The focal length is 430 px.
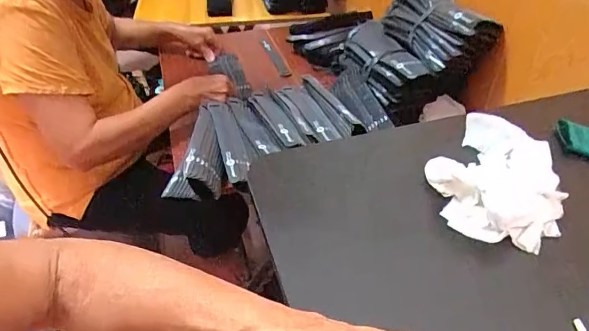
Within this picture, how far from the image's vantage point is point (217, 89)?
81.4 centimetres

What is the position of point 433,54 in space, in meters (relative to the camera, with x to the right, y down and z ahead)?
(0.234, -0.187, 0.717)

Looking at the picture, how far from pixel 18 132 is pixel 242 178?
17.46 inches

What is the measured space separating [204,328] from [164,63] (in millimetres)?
1035

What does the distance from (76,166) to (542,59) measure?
2.613 feet

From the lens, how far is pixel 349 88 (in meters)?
0.890

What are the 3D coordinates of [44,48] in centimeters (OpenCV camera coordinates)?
(-38.7, -18.1, 65.9)

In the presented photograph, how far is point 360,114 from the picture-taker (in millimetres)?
811

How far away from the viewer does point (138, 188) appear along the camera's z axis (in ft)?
2.907

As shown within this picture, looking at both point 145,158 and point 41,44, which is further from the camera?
point 145,158

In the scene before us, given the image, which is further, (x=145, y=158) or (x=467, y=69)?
(x=145, y=158)

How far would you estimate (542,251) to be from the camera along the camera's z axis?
34.2 centimetres

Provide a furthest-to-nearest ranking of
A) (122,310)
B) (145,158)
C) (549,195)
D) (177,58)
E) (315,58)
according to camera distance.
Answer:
(177,58), (315,58), (145,158), (549,195), (122,310)

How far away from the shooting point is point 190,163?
667 mm

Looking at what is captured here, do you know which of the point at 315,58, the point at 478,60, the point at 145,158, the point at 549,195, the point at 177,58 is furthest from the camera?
the point at 177,58

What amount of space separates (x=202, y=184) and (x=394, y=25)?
49.6 cm

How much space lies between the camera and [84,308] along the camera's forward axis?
11.58 inches

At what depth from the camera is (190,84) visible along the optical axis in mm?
821

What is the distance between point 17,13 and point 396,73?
0.617 metres

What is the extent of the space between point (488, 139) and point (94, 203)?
0.803m

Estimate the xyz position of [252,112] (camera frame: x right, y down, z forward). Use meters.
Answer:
(-0.082, -0.103, 0.833)

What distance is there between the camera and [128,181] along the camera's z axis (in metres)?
0.879

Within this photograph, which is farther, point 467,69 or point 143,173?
point 143,173
